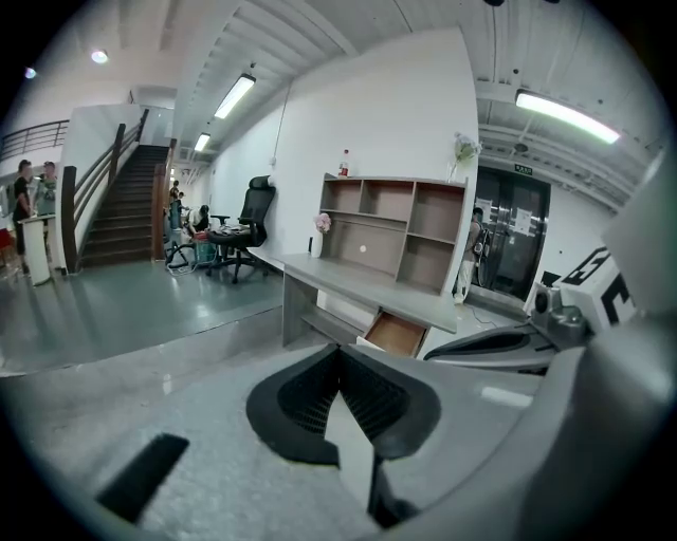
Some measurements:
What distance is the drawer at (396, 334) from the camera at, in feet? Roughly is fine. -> 2 ft
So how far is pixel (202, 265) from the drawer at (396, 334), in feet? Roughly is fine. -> 7 ft
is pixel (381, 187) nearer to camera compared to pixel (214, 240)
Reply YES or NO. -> YES
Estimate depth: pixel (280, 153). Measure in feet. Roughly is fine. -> 5 ft
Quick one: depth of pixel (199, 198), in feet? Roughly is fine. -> 11 ft
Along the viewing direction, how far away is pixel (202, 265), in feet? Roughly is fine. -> 5 ft
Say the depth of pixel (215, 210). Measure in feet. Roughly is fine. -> 10 ft
